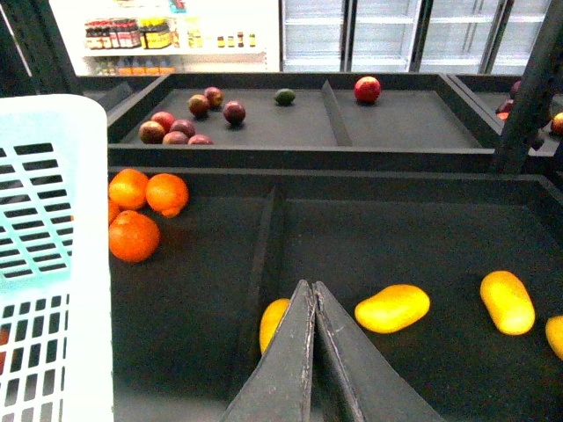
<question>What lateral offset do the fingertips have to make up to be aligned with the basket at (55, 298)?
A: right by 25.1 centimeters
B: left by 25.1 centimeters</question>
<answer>B</answer>
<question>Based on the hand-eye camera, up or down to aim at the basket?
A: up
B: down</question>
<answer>B</answer>
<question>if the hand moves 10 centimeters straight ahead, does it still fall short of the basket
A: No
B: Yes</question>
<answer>B</answer>
